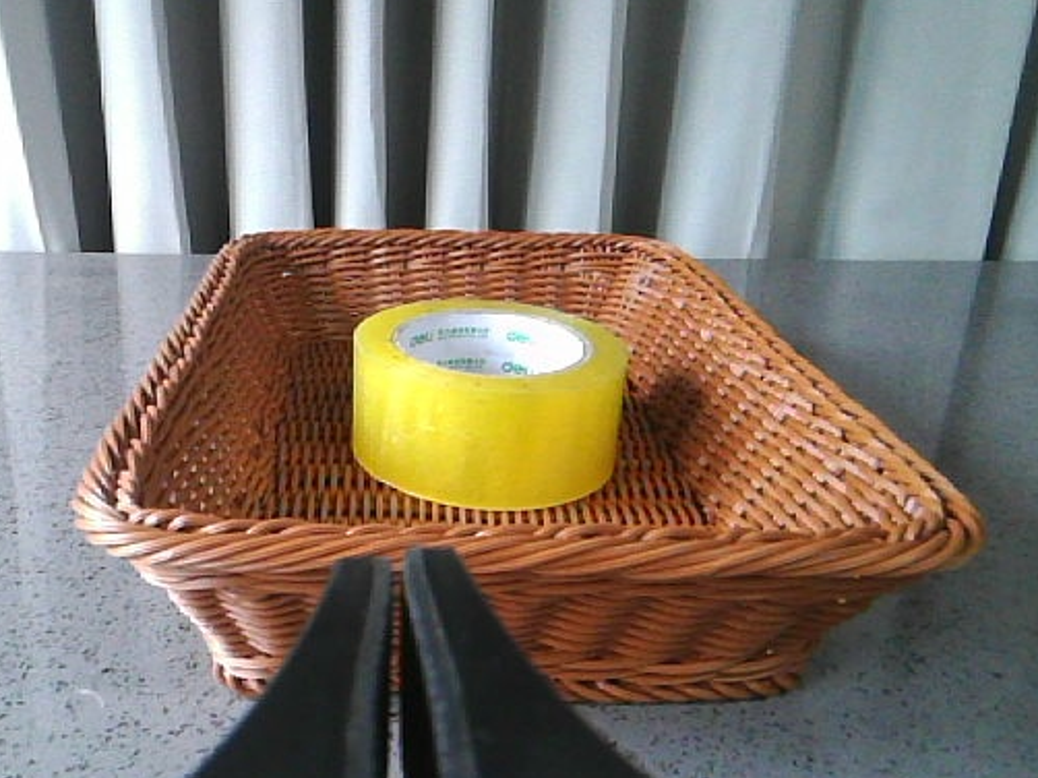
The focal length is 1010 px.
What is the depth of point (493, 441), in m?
0.37
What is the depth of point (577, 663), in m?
0.29
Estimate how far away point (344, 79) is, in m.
0.74
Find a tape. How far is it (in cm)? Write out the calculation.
Pixel: (486, 406)
Edge pixels: (355, 392), (619, 416)
Size in the image = √((619 − 355)² + (416 − 392)²) = 265 px
Physical size ≈ 10.3 cm
Distance from the camera = focal length × physical size ÷ size in the image = 1010 × 10.3 ÷ 265 = 39.3 cm
